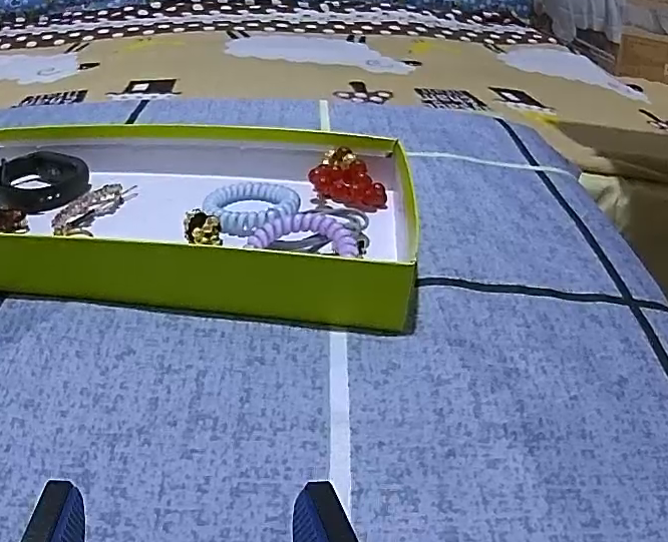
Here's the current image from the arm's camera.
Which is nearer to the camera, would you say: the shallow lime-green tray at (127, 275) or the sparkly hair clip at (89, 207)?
the shallow lime-green tray
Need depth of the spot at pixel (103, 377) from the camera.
approx. 22.0 cm
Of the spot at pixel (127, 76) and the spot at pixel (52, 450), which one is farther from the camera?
the spot at pixel (127, 76)
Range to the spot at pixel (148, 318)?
approx. 25.3 cm
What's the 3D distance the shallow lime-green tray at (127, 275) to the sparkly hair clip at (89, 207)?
approx. 10.7 cm
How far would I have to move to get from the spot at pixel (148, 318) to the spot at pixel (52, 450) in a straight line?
approx. 8.0 cm
